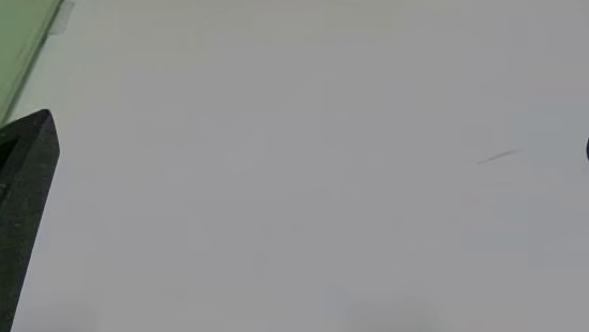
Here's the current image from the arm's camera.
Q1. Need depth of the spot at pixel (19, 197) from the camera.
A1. About 3.9 in from the camera.

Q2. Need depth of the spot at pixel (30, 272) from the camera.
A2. About 9.1 in from the camera.

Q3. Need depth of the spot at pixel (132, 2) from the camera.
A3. About 14.1 in from the camera.

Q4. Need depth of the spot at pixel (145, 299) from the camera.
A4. About 8.8 in from the camera.

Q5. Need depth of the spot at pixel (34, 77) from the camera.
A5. About 12.2 in from the camera.

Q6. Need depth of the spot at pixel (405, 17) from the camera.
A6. About 13.8 in from the camera.

